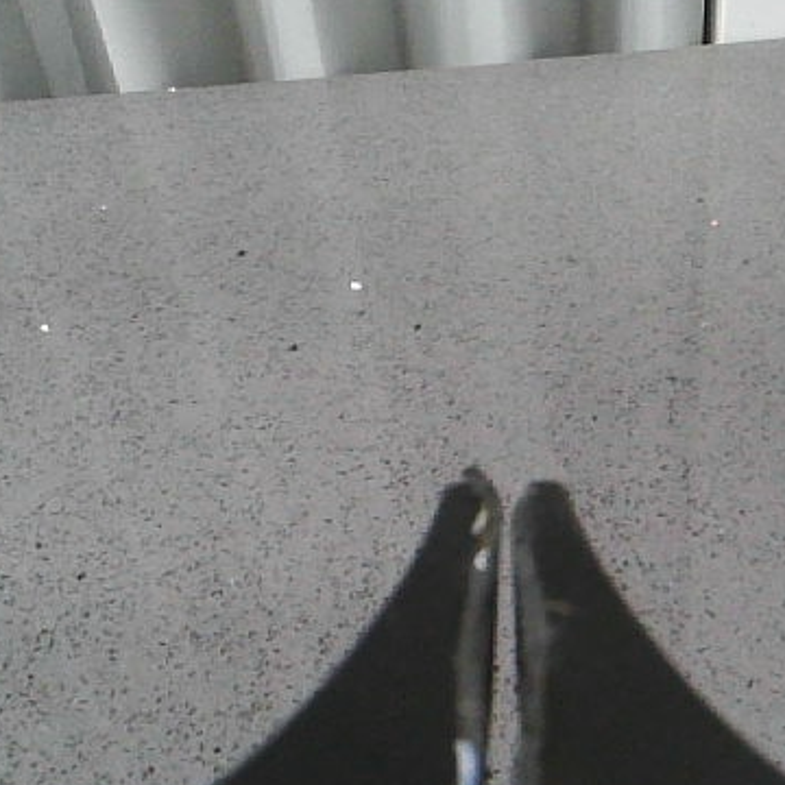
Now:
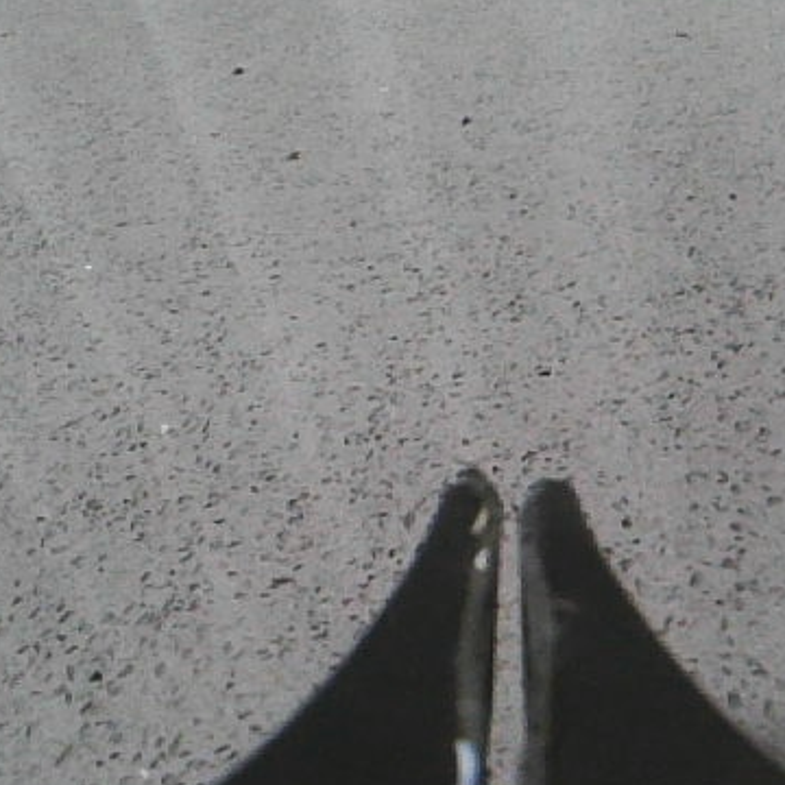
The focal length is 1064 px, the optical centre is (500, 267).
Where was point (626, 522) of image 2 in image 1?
hidden
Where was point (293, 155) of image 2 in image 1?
[291, 345]
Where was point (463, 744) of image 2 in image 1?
on the gripper
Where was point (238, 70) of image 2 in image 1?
[239, 249]
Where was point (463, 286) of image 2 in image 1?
[416, 477]
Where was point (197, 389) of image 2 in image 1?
[246, 548]
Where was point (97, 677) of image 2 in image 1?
[213, 748]
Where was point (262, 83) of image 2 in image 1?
[260, 266]
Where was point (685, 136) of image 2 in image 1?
[565, 358]
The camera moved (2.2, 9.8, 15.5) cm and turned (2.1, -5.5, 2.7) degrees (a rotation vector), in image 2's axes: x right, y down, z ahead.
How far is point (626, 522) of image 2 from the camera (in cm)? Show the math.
Same point in image 1: hidden, so can't triangulate
Estimated depth: about 20.6 cm
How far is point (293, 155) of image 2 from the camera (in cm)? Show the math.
Same point in image 1: (291, 345)
Lens distortion: small
Without the rotation = (291, 345) rotated by (-2.1, 5.5, -2.7) degrees = (400, 390)
Disparity in y = 390 - 155 = 235 px
Pixels from centre = 390 - 267 = 123 px
Depth = (focal length * move down - pixels from centre * move ahead) / disparity = (1064 * 9.8 - 123 * 15.5) / 235 = (10427.2 - 1906.5) / 235 = 8520.7 / 235 = 36.3 cm
